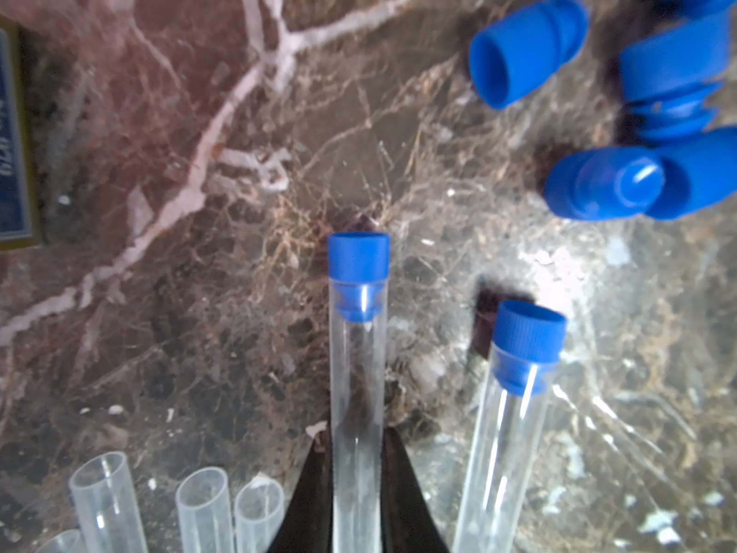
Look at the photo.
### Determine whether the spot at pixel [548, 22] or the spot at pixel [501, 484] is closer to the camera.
the spot at pixel [548, 22]

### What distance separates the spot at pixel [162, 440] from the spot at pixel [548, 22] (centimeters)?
15.2 cm

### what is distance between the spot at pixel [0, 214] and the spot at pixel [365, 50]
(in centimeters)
10.7 cm

